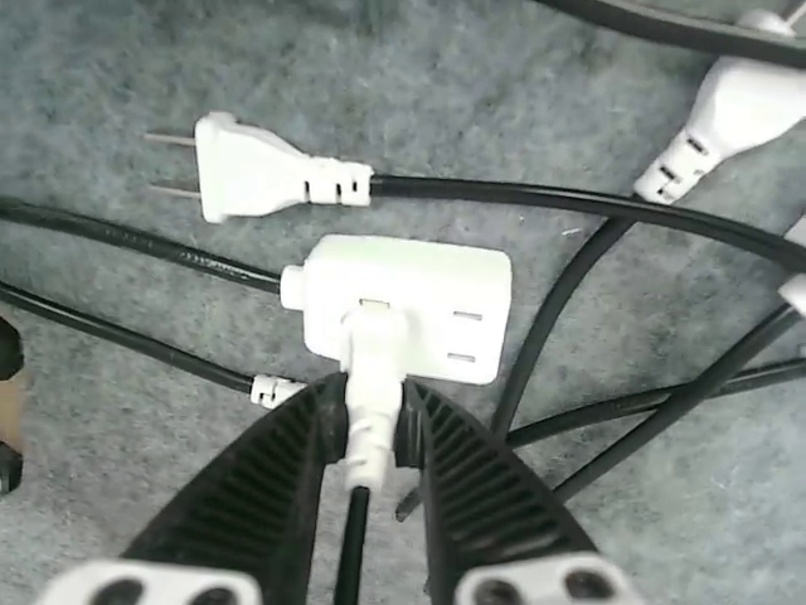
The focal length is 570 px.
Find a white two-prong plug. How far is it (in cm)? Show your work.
Pixel: (374, 354)
Edge pixels: (345, 397), (401, 399)
Apparent size = √((401 - 345)² + (399 - 397)²) = 56 px
True size ≈ 1.2 cm
Depth = focal length × true size / apparent size = 570 × 1.2 / 56 = 12.2 cm
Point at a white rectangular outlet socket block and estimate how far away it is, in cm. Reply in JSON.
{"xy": [428, 304], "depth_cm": 14.0}
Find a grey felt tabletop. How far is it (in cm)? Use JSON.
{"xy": [127, 76], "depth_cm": 13.4}
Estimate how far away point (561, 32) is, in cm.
11.9
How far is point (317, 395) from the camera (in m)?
0.121
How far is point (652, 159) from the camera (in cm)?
13.3
